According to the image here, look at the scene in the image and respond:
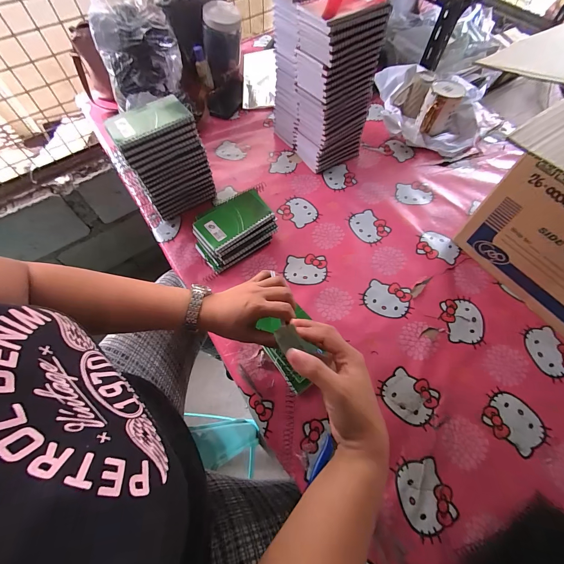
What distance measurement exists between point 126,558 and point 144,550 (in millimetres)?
13

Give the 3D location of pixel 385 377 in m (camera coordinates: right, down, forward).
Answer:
(0.166, 0.154, 0.462)

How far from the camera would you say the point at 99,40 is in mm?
600

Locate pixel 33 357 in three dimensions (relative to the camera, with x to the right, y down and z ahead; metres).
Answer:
(-0.194, 0.059, 0.225)

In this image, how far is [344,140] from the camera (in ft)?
2.087

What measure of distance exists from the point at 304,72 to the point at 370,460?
611 mm

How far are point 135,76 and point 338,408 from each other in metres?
0.767

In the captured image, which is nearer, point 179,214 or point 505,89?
point 179,214

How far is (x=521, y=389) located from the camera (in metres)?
0.451

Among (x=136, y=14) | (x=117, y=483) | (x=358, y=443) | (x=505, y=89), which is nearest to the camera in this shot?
(x=117, y=483)

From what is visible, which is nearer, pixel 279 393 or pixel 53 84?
pixel 279 393

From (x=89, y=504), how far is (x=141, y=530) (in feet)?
0.130

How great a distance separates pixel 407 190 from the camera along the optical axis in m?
0.647

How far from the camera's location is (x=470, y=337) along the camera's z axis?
1.606 feet

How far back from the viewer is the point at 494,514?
37.8 centimetres

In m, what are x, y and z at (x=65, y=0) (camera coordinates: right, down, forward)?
(-0.508, -0.661, 0.676)

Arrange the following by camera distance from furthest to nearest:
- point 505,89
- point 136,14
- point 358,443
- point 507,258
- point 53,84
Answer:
point 505,89 > point 53,84 > point 136,14 > point 507,258 > point 358,443

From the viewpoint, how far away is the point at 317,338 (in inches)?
12.31

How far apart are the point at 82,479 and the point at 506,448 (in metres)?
0.519

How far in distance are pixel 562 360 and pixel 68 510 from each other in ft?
2.146

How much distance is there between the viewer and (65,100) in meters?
0.811

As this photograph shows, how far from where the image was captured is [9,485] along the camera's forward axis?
163mm

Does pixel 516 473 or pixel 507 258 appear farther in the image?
pixel 507 258
